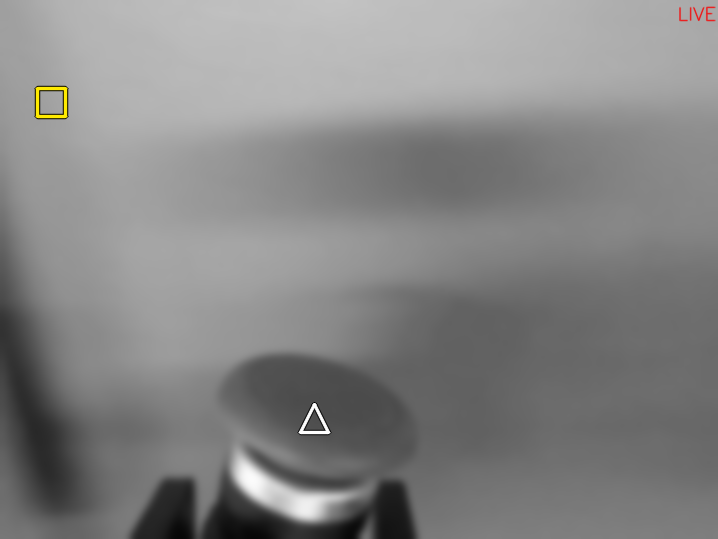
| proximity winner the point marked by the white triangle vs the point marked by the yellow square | The point marked by the white triangle |
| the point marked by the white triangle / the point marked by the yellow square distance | 16 centimetres |
